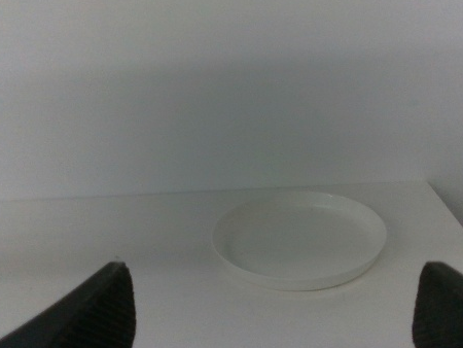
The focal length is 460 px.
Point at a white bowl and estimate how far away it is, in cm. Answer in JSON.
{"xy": [298, 238], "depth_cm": 51.8}
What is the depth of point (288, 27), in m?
0.57
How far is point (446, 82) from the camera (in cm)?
59.3
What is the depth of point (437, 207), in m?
0.57
